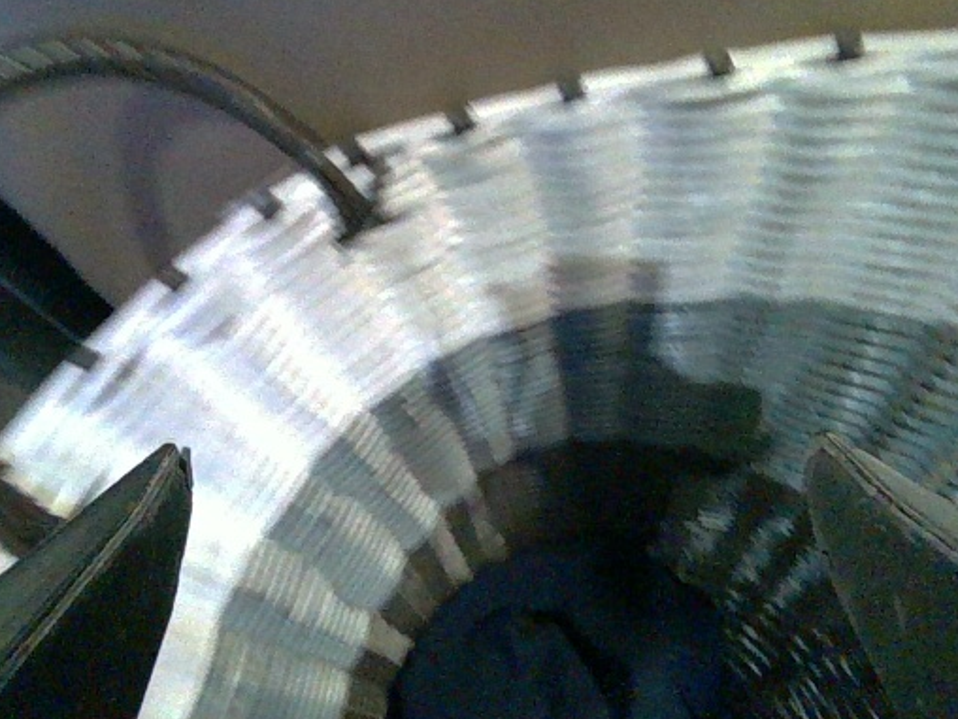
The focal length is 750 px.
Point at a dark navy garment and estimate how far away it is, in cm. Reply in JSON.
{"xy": [536, 655], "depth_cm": 43.3}
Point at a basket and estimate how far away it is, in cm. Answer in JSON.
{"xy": [378, 336], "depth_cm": 29.3}
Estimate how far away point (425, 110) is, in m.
0.24
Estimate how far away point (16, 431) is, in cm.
20.7
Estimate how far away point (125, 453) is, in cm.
23.5
